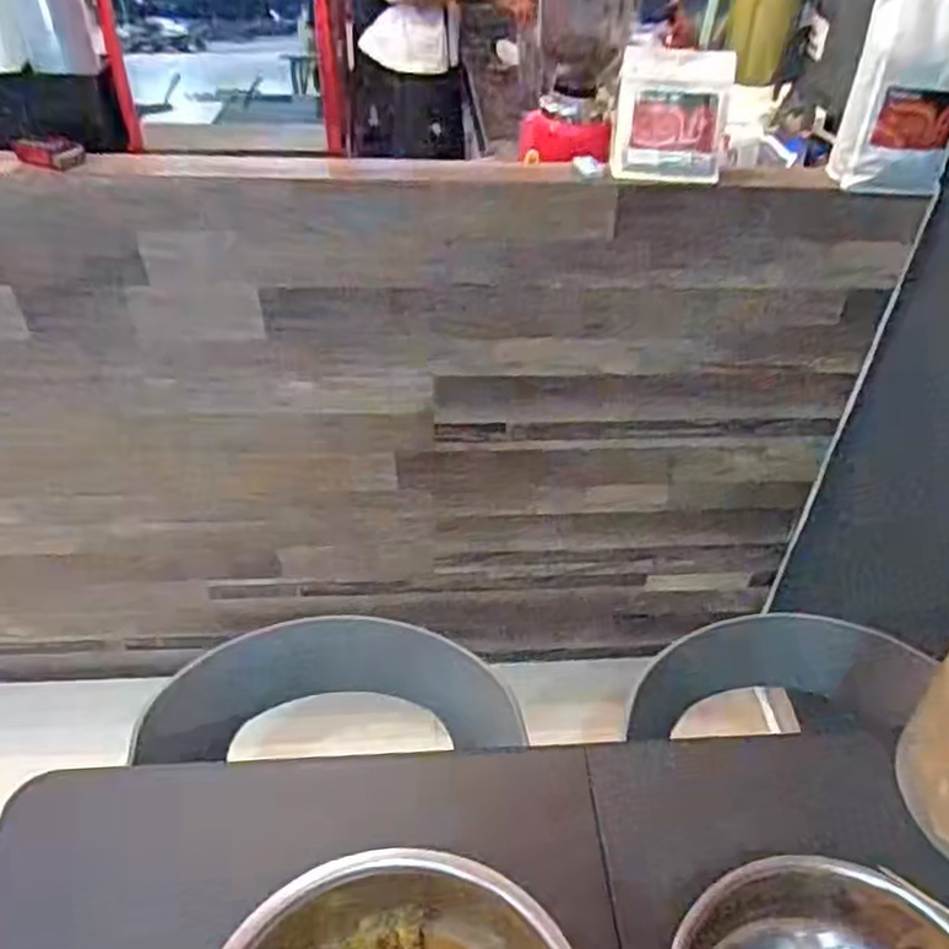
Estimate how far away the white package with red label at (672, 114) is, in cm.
116.7
